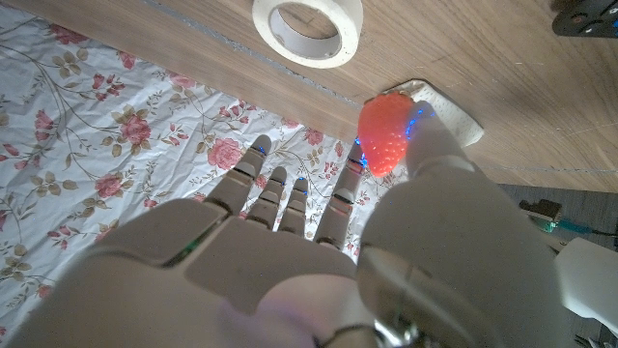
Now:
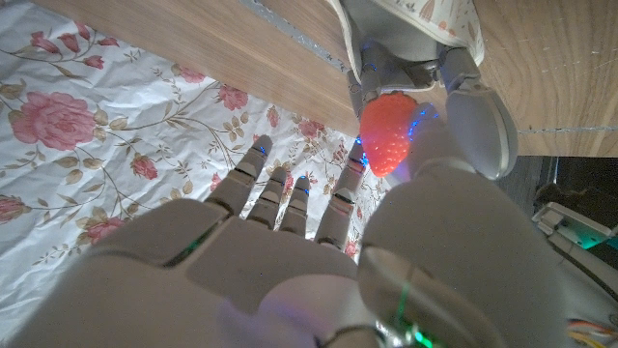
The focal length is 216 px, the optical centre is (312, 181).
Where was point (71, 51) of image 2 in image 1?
[235, 115]
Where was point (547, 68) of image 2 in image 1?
[533, 133]
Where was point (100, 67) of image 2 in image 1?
[246, 122]
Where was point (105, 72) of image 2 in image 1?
[248, 125]
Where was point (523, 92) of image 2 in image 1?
[528, 144]
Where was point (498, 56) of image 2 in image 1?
[497, 126]
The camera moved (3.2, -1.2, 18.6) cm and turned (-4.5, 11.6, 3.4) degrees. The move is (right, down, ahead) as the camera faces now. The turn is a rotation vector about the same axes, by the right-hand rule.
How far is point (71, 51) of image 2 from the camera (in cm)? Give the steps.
Match in image 1: (235, 115)
Lens distortion: small, but non-square pixels can throw off triangulation
Depth ≈ 32.2 cm
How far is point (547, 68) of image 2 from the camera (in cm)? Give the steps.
Match in image 1: (533, 133)
Lens distortion: small, but non-square pixels can throw off triangulation
Depth ≈ 23.3 cm
